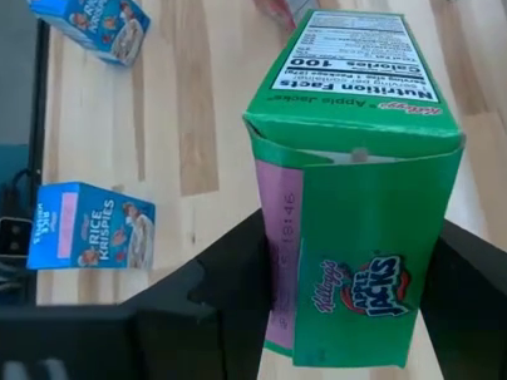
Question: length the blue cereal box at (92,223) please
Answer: about 121 mm

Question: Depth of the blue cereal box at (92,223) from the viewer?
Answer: about 364 mm

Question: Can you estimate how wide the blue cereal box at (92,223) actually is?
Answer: about 72 mm

